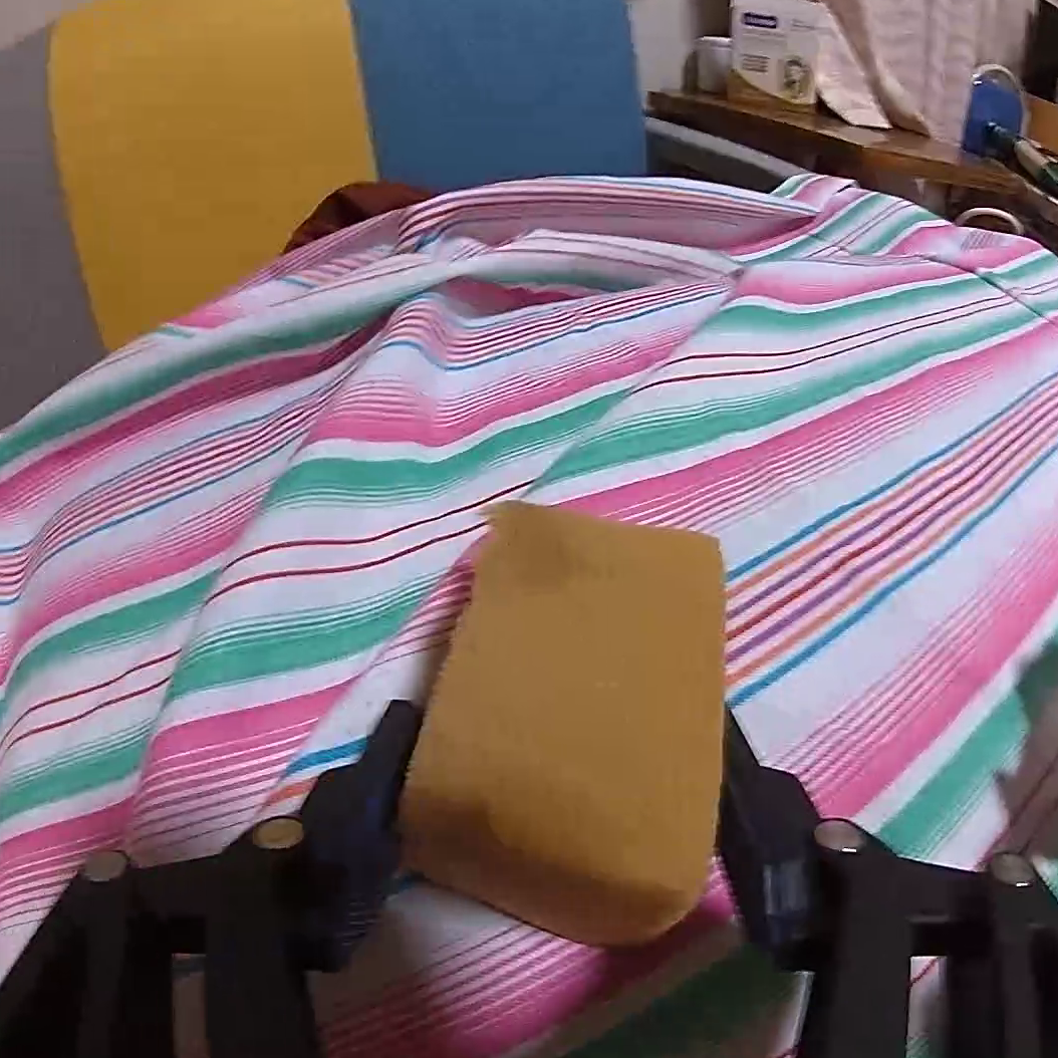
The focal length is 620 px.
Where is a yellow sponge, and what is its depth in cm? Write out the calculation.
Location: (575, 735)
Opposite edges: (427, 699), (723, 753)
Size in pixels = sqrt((723 - 427)**2 + (753 - 699)**2) = 301 px
Physical size ~ 4.8 cm
Depth = focal length * physical size / size in pixels = 620 * 4.8 / 301 = 9.9 cm
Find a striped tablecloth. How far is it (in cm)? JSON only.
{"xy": [179, 574], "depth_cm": 15.9}
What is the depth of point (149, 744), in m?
0.112
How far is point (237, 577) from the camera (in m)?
0.140
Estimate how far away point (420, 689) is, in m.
0.126
